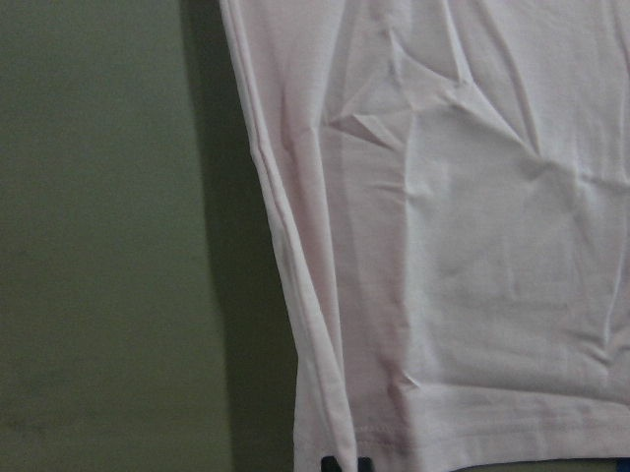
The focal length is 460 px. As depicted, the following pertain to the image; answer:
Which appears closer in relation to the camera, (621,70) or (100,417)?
(100,417)

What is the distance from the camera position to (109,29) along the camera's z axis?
17.8 cm

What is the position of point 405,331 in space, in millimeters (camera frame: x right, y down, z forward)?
(39, 41, 201)

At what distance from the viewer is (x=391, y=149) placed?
0.20m

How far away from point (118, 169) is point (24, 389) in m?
0.09

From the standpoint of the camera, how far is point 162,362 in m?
0.18

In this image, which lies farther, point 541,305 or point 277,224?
point 541,305

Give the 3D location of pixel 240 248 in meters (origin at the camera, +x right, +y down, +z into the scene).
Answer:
(-0.030, 0.004, 0.187)

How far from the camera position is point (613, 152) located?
23.0cm

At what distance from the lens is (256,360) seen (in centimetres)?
18.7

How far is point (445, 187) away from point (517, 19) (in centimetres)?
9.2

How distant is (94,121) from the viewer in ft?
0.58

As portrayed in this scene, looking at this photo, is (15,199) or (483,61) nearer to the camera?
(15,199)

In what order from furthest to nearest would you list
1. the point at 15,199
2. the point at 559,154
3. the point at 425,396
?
the point at 559,154
the point at 425,396
the point at 15,199

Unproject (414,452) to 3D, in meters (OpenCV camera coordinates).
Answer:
(0.043, 0.093, 0.199)

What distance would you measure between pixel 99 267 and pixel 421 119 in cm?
14.8

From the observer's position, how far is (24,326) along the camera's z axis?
168mm

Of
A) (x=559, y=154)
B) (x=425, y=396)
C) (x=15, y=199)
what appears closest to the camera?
(x=15, y=199)

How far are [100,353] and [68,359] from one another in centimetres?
1.1

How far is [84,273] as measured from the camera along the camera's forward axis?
17.3 cm

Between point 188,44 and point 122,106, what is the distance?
0.04 m

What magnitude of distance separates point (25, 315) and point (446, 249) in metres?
0.17

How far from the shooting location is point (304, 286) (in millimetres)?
161
